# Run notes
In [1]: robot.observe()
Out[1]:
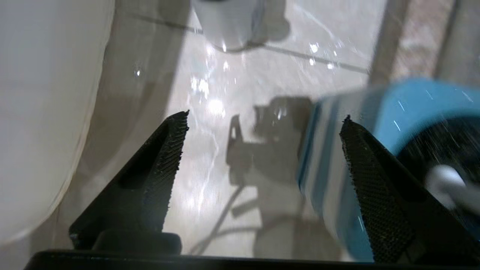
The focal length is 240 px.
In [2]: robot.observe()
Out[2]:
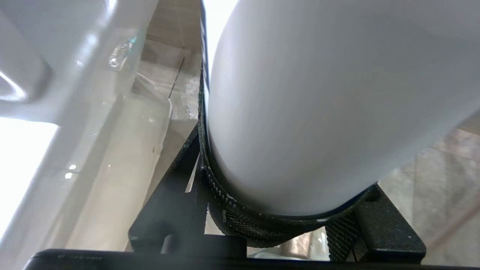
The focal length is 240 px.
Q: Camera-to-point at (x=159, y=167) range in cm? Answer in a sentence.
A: In camera coordinates, the point at (x=159, y=167) has a depth of 59 centimetres.
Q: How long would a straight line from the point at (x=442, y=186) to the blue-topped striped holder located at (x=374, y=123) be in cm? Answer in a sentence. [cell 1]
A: The Euclidean distance from the point at (x=442, y=186) to the blue-topped striped holder located at (x=374, y=123) measures 5 centimetres.
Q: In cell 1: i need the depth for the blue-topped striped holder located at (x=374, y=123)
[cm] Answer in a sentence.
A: Along the camera's viewing axis, the blue-topped striped holder located at (x=374, y=123) is 11 centimetres out.
